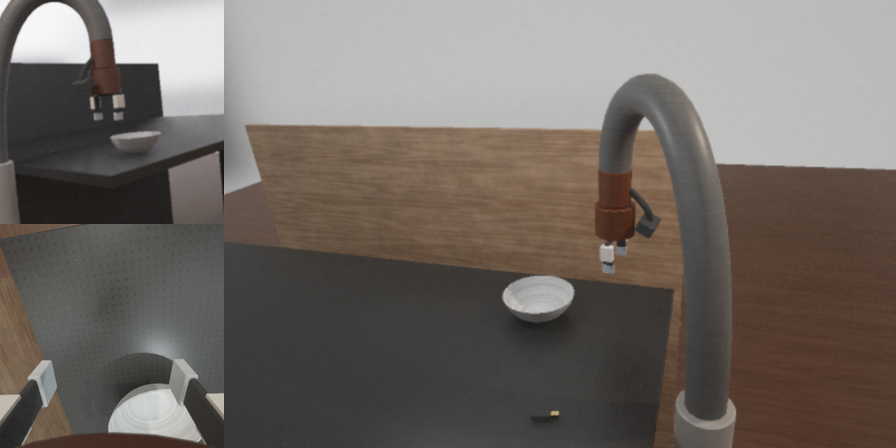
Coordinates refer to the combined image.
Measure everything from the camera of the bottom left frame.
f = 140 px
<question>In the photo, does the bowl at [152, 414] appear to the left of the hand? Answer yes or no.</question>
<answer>no</answer>
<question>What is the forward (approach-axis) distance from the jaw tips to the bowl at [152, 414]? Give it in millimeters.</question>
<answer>109 millimeters</answer>
